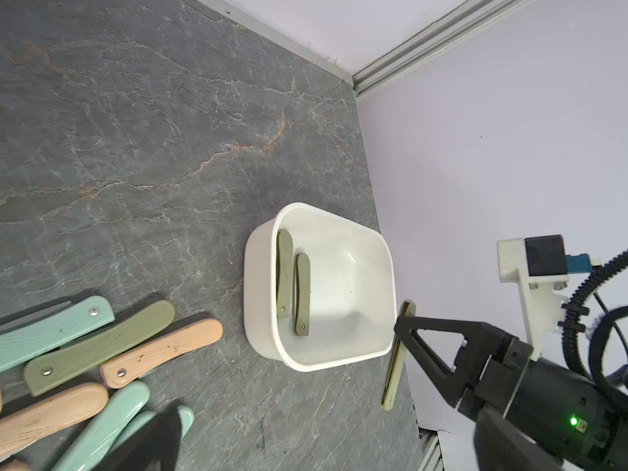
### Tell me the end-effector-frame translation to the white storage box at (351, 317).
5.4 centimeters to the right / 20.3 centimeters down / 32.1 centimeters forward

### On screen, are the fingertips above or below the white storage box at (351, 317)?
below

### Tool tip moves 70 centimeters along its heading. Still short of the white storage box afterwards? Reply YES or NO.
NO

